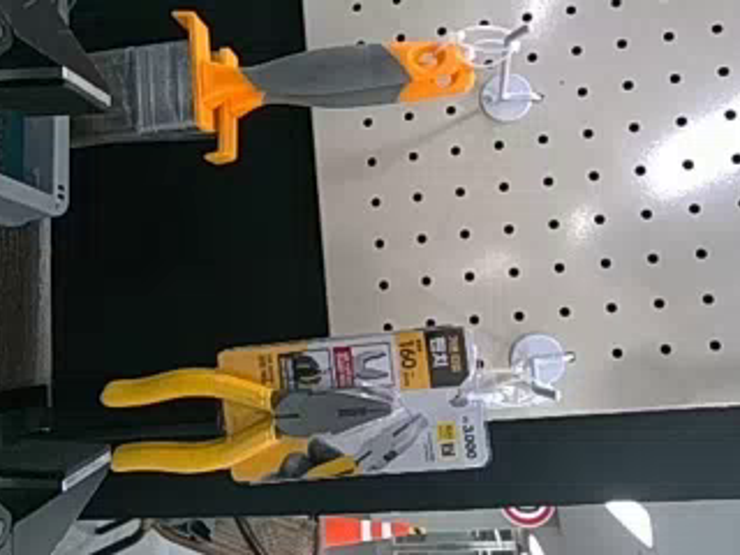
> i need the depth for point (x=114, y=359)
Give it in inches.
15.0
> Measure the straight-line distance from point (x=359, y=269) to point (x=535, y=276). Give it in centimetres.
11.6
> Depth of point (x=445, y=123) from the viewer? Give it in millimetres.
348
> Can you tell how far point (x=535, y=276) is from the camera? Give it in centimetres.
33.6
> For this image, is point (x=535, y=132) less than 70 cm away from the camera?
Yes.
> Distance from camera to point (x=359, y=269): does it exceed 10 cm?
Yes.
